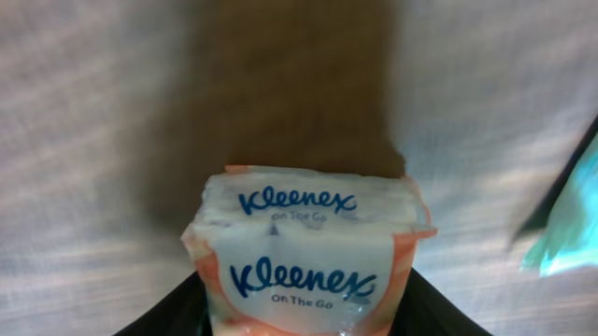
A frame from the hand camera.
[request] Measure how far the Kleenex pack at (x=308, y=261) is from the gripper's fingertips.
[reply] About 3.4 cm
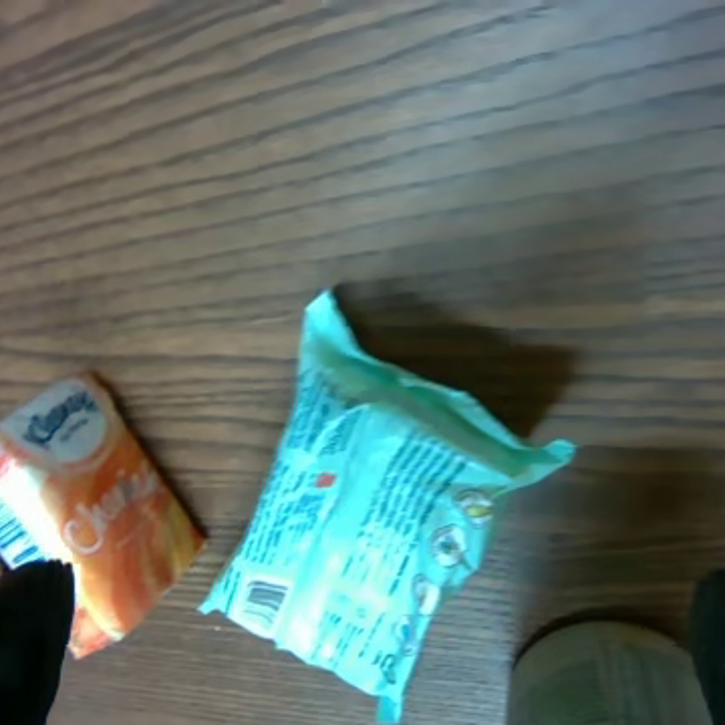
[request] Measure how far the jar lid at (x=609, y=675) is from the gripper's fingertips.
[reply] About 11.9 cm
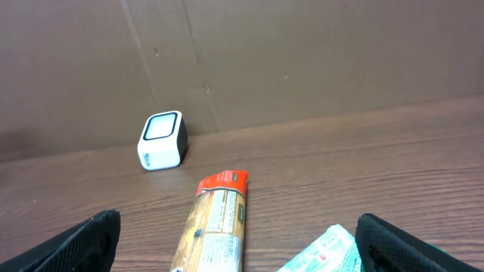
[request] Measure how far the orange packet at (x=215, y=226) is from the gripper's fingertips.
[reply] About 22.0 cm
